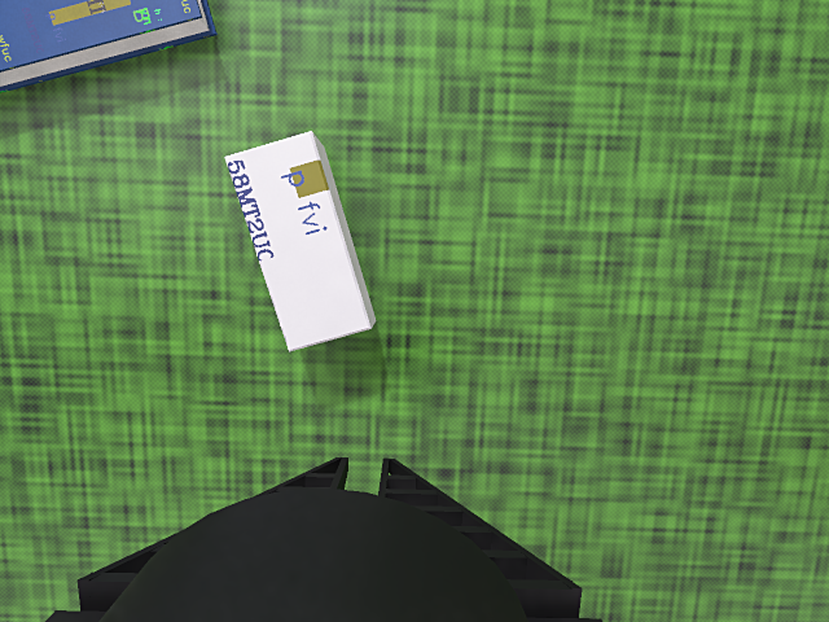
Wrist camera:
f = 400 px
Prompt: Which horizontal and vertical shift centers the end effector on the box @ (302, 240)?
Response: left 22 mm, then up 66 mm

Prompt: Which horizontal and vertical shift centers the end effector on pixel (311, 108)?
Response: left 22 mm, then up 113 mm

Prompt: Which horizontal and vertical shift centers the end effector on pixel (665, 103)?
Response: right 107 mm, then up 115 mm

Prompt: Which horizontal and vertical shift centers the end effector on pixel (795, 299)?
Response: right 164 mm, then up 43 mm

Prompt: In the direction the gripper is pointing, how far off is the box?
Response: 24 mm

